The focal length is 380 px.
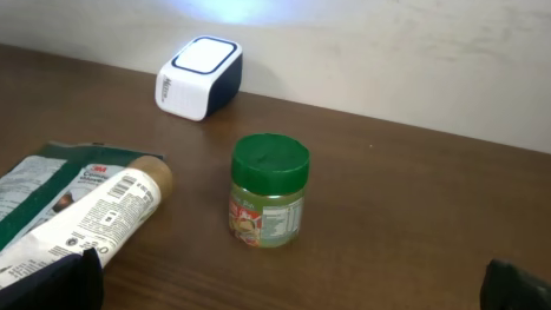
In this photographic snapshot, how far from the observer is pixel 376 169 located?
0.479m

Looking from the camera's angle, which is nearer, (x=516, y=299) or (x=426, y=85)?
(x=516, y=299)

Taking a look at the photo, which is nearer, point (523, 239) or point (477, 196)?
point (523, 239)

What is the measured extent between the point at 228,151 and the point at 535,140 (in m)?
0.459

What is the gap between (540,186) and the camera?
480 millimetres

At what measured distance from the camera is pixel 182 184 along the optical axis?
416mm

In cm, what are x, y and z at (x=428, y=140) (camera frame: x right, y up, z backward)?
(22.7, 2.1, -56.2)

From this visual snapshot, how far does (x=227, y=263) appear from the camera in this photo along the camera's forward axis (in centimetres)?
32.7

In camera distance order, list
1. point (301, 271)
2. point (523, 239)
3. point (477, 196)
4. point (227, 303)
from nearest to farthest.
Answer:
1. point (227, 303)
2. point (301, 271)
3. point (523, 239)
4. point (477, 196)

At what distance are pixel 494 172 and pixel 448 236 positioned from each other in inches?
6.96

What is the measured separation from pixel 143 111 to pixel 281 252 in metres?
0.330

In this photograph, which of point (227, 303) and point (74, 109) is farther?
point (74, 109)

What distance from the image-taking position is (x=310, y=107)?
62.4 centimetres

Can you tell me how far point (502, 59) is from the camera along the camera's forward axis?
0.528 m

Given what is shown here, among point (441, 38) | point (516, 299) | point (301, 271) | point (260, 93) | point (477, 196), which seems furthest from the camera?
point (260, 93)

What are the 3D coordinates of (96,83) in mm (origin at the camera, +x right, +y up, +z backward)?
(-295, 119, -629)

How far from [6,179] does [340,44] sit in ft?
1.505

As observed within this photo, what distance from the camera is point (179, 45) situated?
2.151 ft

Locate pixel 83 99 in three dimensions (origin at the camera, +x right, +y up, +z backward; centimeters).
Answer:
(-28.8, 8.3, -57.3)

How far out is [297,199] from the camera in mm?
324

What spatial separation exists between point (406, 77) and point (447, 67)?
0.059 meters

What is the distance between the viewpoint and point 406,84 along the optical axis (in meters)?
0.581

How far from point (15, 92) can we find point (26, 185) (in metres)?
0.293
